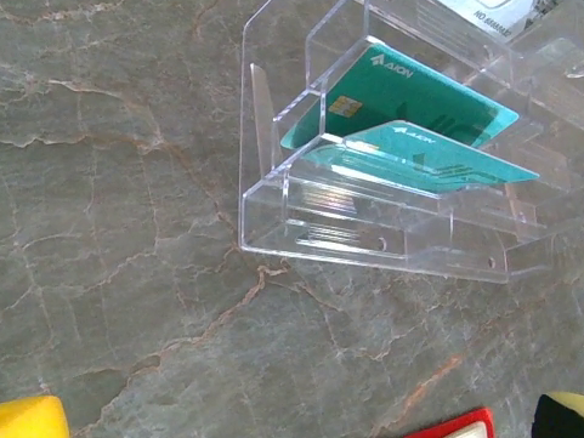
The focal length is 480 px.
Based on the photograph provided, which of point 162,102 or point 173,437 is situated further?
point 162,102

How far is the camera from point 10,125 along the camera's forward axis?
0.501 feet

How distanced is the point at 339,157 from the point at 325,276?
0.07m

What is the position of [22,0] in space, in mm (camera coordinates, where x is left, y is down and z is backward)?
(91, -74, -163)

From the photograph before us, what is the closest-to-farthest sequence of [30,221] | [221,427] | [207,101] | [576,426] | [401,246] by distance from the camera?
[576,426]
[30,221]
[221,427]
[207,101]
[401,246]

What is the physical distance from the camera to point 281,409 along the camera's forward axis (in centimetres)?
19.0

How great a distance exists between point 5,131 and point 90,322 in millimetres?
66

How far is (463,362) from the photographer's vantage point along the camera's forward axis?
26.5 centimetres

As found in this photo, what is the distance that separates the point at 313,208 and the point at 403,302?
7.3cm

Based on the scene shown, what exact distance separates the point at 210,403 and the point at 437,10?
0.568 ft

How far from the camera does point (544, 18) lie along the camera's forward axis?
0.670ft

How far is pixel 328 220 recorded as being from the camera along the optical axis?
8.80 inches

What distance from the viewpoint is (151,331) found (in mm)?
165

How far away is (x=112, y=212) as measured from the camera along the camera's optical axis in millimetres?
166

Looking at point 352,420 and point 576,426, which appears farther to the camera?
point 352,420

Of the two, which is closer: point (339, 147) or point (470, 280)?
point (339, 147)

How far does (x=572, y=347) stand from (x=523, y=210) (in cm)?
12.9

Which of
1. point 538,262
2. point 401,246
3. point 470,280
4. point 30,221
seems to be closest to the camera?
point 30,221

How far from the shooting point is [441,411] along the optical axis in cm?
24.6

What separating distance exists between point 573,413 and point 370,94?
12.1 cm

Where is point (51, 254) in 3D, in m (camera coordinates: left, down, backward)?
(0.077, 0.011, -0.152)

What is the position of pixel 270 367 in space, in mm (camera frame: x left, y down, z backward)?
(9, 60, -191)

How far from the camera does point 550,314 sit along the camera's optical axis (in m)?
0.33
